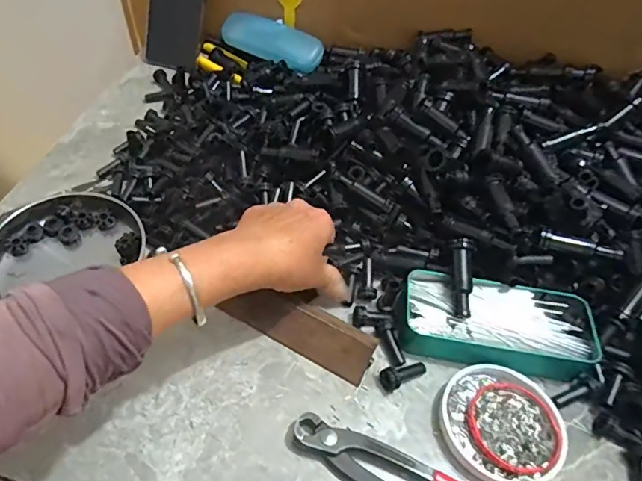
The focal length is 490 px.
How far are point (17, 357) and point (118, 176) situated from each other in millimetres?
326

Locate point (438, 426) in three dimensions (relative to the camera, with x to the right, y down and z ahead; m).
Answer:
(0.090, 0.146, 0.402)

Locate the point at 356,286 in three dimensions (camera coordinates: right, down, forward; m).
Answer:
(0.032, 0.043, 0.468)

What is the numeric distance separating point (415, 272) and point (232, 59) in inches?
16.96

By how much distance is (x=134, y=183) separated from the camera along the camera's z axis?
51.9 cm

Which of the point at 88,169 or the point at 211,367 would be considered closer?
the point at 211,367

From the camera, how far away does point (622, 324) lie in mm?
464

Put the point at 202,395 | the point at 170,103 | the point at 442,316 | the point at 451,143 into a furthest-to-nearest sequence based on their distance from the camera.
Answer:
the point at 170,103
the point at 451,143
the point at 442,316
the point at 202,395

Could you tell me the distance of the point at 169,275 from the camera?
0.303 metres

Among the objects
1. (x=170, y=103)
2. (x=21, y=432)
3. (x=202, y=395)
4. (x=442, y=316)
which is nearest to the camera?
(x=21, y=432)

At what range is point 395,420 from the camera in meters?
0.402

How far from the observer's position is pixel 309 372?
16.44 inches

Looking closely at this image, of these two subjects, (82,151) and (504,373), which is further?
(82,151)

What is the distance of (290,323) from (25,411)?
22.4 centimetres

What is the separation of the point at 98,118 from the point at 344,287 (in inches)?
15.85

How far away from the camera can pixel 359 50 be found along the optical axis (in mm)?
688

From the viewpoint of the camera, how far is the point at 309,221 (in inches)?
15.61

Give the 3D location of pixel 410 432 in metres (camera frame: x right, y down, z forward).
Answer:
(0.068, 0.149, 0.398)

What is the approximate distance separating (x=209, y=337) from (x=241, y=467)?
11.1 centimetres

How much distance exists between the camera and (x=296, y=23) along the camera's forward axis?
69.4cm

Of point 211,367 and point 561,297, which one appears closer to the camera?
point 211,367

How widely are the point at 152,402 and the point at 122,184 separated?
0.249 metres

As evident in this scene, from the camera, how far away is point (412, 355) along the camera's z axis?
437 millimetres
